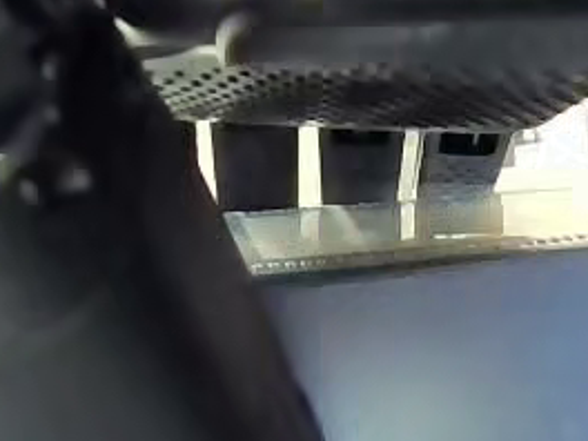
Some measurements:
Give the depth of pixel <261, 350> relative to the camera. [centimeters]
7 centimeters
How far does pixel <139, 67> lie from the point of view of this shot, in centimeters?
6 centimeters
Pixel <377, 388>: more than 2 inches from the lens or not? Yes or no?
yes
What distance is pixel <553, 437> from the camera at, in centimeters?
10 centimeters
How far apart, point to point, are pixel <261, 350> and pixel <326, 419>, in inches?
1 inch
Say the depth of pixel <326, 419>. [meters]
0.09 meters
